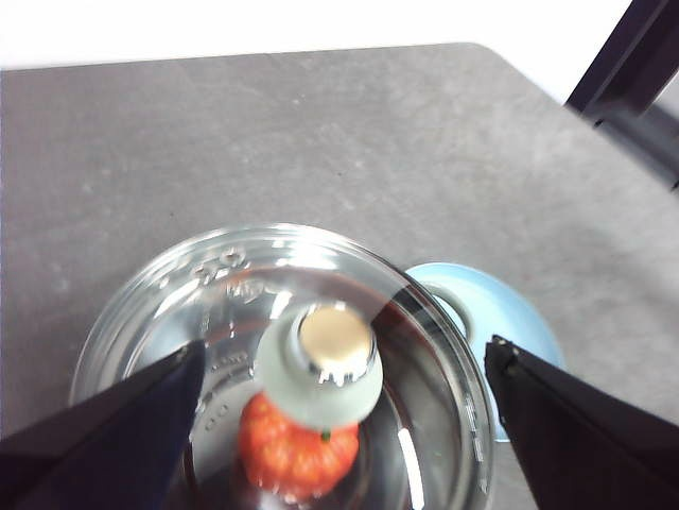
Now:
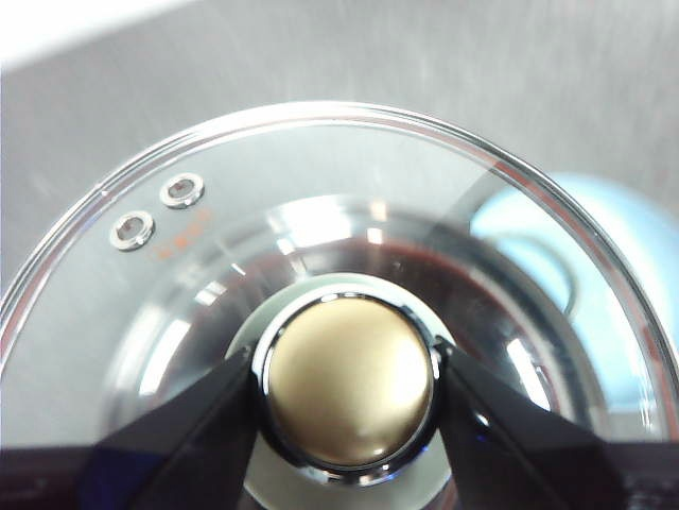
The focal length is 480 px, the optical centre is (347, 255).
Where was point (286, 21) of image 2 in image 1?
[246, 98]
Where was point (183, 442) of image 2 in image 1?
on the gripper
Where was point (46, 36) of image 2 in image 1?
[17, 53]
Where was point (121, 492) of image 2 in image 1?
on the gripper
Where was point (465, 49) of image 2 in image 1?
[390, 156]
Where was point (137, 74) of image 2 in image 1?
[100, 108]
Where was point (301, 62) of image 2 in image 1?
[255, 133]
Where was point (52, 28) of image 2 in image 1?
[26, 47]
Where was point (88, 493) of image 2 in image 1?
on the gripper
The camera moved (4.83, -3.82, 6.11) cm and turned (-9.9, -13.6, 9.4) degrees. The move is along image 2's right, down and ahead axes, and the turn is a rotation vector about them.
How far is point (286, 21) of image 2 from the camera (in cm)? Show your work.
Match in image 1: (246, 98)
Lens distortion: small
Without the rotation = (246, 98) rotated by (9.9, 13.6, -9.4) degrees = (326, 16)
Parallax in x = 326 - 286 = 40 px
Pixels from centre = 326 - 347 = -21 px
Depth = (focal length × move right - pixels from centre × move ahead) / parallax = (480 × 4.83 - (-21) × 6.11) / 40 = (2318.4 - (-128.31)) / 40 = 2446.71 / 40 = 61.2 cm
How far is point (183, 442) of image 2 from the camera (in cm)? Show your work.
Match in image 1: it moves with the camera, so can't triangulate
Estimated depth ≈ 8.0 cm
